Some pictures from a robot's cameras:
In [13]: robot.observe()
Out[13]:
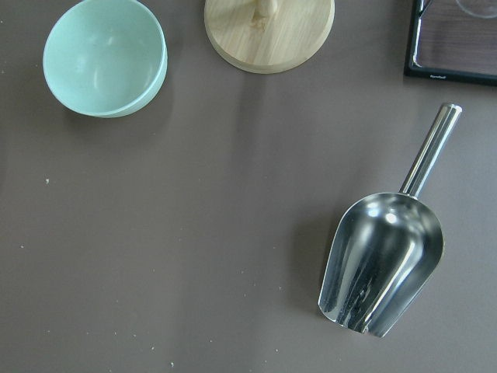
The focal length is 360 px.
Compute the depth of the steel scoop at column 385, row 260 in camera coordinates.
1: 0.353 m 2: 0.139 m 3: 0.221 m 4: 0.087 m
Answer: 1
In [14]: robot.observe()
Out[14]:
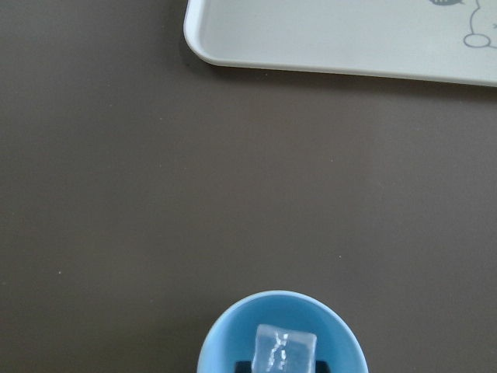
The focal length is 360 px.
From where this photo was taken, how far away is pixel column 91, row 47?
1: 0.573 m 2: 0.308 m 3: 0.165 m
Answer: 2
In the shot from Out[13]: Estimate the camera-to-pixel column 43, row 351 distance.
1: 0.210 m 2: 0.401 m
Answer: 2
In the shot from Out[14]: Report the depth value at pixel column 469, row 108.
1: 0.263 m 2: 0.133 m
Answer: 1
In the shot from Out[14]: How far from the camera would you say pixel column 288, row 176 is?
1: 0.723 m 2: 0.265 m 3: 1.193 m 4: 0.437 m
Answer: 2
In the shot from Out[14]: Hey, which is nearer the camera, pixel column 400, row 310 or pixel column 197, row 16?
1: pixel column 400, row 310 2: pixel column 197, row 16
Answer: 1
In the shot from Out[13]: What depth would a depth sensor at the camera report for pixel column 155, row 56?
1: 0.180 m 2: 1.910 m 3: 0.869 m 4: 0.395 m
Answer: 4
